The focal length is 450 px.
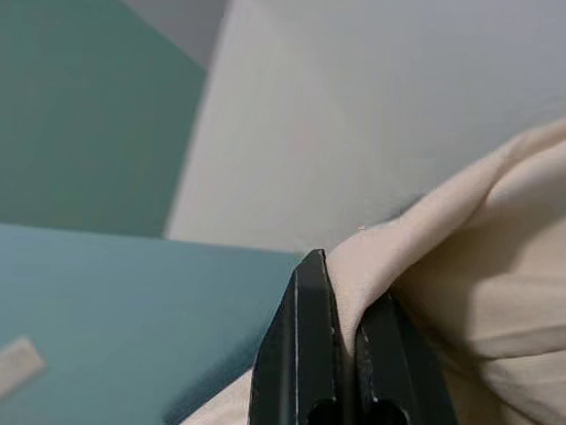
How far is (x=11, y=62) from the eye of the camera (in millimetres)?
835

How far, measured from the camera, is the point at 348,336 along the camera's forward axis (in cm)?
7.7

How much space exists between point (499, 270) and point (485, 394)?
0.024 m

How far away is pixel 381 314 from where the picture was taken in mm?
78

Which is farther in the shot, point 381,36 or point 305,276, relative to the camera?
point 381,36

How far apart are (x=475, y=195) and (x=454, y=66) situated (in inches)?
32.67

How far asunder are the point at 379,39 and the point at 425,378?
2.875 feet

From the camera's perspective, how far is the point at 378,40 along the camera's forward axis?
85.3 centimetres

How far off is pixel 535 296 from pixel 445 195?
0.024 m

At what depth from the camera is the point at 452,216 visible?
8.3 centimetres

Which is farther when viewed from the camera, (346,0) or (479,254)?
(346,0)

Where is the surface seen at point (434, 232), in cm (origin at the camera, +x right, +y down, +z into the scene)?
(2.8, 0.4, 8.2)

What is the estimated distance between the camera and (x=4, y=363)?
3.038ft

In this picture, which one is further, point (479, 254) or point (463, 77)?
point (463, 77)

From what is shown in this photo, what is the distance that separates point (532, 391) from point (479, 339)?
0.040ft

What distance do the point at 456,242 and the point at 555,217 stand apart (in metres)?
0.019

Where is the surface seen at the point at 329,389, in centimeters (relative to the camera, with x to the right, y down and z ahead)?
(0.7, 2.6, 6.6)

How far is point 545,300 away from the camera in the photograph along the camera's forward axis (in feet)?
0.259

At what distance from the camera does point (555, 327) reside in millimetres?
77

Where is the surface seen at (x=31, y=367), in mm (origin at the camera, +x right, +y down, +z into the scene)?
(-526, 324, 949)

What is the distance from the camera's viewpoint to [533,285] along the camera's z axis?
82mm
